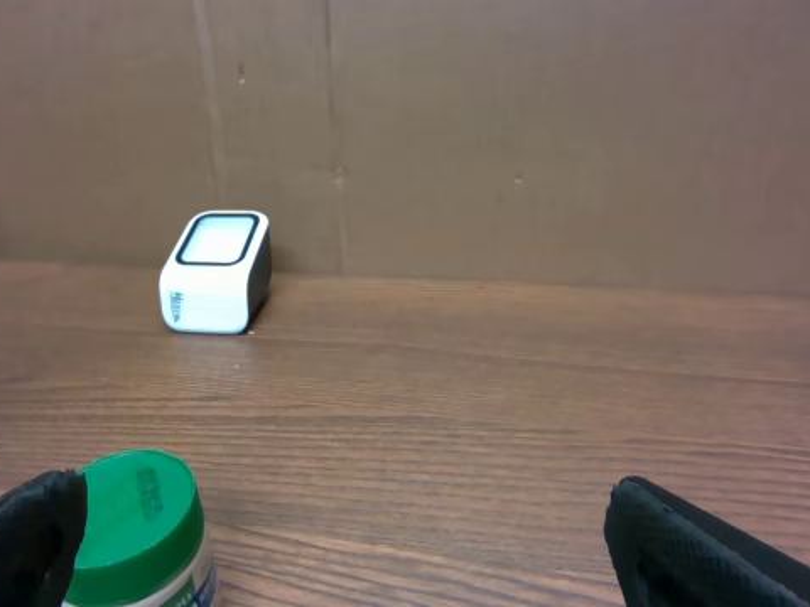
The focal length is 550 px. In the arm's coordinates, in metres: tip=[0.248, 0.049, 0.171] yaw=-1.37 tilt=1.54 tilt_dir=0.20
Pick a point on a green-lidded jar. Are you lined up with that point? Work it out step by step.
Green-lidded jar: at (144, 558)
Spot straight below the gripper: below the picture
Offset right in the picture ≈ -0.085 m
Offset up in the picture ≈ 0.075 m
Picture right, in the arm's axes = (cos(yaw), sin(yaw)) = (cos(-1.37), sin(-1.37)) = (0.199, -0.980)
Picture up, in the arm's axes = (-sin(yaw), cos(yaw)) = (0.980, 0.199)
Move = offset right · picture right + offset up · picture up = -0.085 · (0.199, -0.980) + 0.075 · (0.980, 0.199) = (0.057, 0.098) m
Goal = tip + move = (0.248, 0.049) + (0.057, 0.098) = (0.305, 0.147) m
Length of the move = √(0.057² + 0.098²) = 0.113 m
Lined up (within 0.02 m)? 0.113 ≥ 0.02, so no
